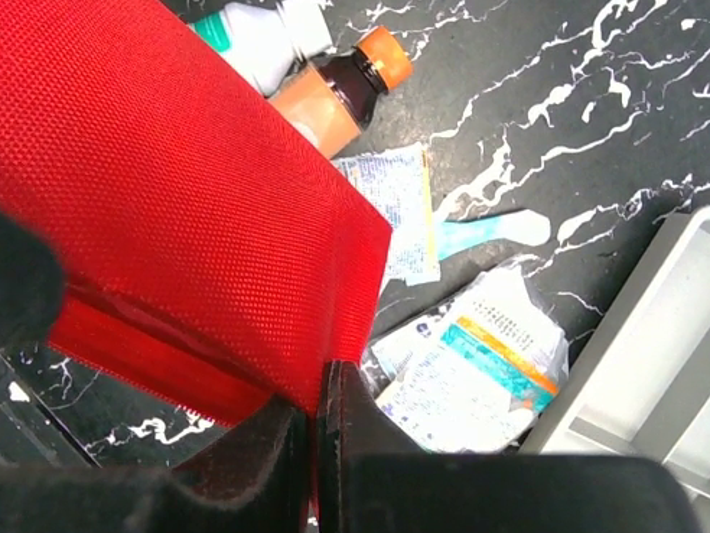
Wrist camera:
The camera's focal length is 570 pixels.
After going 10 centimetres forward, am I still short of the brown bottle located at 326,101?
Yes.
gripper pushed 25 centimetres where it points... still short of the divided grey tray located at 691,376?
No.
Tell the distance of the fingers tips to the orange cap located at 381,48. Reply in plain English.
Distance from the fingertips to the orange cap located at 381,48: 19.2 centimetres.
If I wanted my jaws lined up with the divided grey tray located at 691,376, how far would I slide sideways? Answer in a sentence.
The side-to-side move that centers the gripper on the divided grey tray located at 691,376 is 22.1 centimetres to the right.
